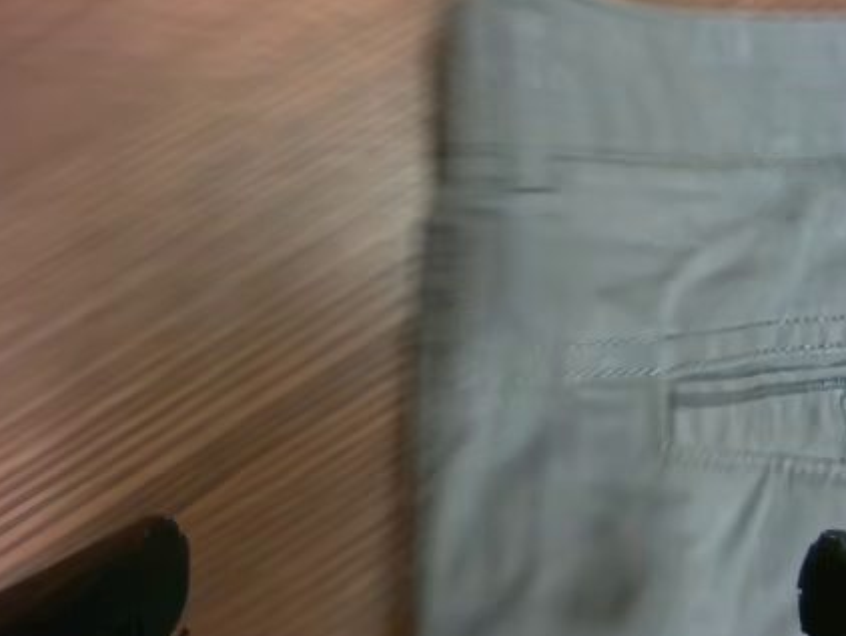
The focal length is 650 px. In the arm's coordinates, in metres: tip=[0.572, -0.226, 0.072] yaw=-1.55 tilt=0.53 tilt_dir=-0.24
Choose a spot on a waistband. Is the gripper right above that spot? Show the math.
Waistband: pixel (718, 51)
Going straight down, the gripper lands at: (451, 466)
Offset right in the image ≈ 0.076 m
Offset up in the image ≈ 0.118 m
Image right, in the arm's axes = (cos(yaw), sin(yaw)) = (cos(-1.55), sin(-1.55)) = (0.021, -1.000)
Image up, in the arm's axes = (-sin(yaw), cos(yaw)) = (1.000, 0.021)
Move = offset right * image right + offset up * image up = 0.076 * (0.021, -1.000) + 0.118 * (1.000, 0.021) = (0.120, -0.074) m
New position = tip + move = (0.572, -0.226) + (0.120, -0.074) = (0.692, -0.300) m
Distance to move = sqrt(0.120^2 + (-0.074)^2) = 0.141 m
Lined up (within 0.02 m)? 0.141 >= 0.02, so no
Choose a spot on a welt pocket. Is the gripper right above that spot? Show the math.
Welt pocket: pixel (818, 380)
Going straight down, the gripper lands at: (451, 466)
Offset right in the image ≈ 0.107 m
Offset up in the image ≈ 0.024 m
Image right, in the arm's axes = (cos(yaw), sin(yaw)) = (cos(-1.55), sin(-1.55)) = (0.021, -1.000)
Image up, in the arm's axes = (-sin(yaw), cos(yaw)) = (1.000, 0.021)
Move = offset right * image right + offset up * image up = 0.107 * (0.021, -1.000) + 0.024 * (1.000, 0.021) = (0.026, -0.106) m
New position = tip + move = (0.572, -0.226) + (0.026, -0.106) = (0.598, -0.332) m
Distance to move = sqrt(0.026^2 + (-0.106)^2) = 0.109 m
Lined up (within 0.02 m)? 0.109 >= 0.02, so no
